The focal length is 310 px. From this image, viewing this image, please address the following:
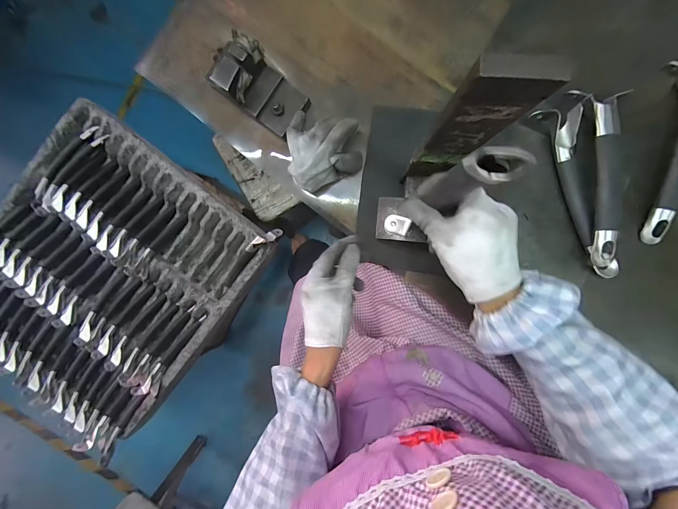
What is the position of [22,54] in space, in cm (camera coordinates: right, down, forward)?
(-132.4, -83.6, 131.4)

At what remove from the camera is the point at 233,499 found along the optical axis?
13.72 inches

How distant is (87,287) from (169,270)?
0.662 feet

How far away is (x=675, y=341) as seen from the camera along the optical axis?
408 millimetres

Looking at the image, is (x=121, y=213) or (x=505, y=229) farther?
(x=121, y=213)

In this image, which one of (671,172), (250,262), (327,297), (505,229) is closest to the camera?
(505,229)

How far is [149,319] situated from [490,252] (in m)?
0.72

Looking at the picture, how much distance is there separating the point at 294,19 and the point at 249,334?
114.9cm

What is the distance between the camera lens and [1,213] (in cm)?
69.9

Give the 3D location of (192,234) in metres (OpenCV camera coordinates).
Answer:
(-0.335, -0.046, 0.716)

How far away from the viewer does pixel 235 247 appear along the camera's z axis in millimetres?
692

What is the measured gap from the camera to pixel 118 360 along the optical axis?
0.66 metres

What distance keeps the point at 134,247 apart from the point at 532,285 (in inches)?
28.83

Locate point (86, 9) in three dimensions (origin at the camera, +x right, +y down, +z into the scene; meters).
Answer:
(-1.034, -1.004, 1.288)

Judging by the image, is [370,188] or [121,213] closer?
[370,188]

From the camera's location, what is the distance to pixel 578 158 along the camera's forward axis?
0.38 meters

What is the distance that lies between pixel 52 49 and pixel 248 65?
1.58 m

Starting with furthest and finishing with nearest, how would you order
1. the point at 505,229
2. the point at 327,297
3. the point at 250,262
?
the point at 250,262 → the point at 327,297 → the point at 505,229

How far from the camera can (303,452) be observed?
336 millimetres

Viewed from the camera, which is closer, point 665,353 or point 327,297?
point 327,297

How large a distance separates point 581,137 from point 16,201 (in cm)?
107.1

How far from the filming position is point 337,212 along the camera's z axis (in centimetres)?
42.8

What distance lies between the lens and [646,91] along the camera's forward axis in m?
0.39
